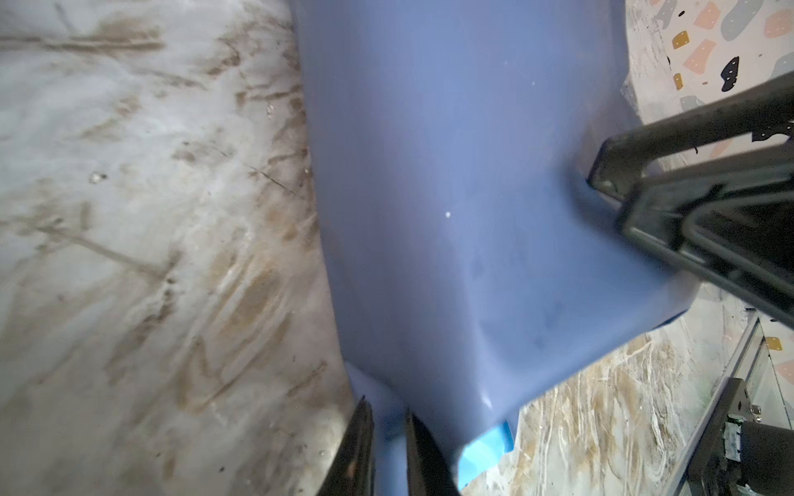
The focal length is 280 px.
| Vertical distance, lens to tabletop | 12 centimeters |
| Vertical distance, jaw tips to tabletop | 3 centimeters |
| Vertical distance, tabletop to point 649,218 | 9 centimeters |
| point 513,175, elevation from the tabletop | 8 centimeters |
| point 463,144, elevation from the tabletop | 8 centimeters |
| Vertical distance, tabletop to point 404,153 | 7 centimeters |
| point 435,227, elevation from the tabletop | 7 centimeters |
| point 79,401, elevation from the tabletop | 0 centimeters |
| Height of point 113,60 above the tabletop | 0 centimeters |
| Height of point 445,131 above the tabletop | 8 centimeters |
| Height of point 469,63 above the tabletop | 8 centimeters |
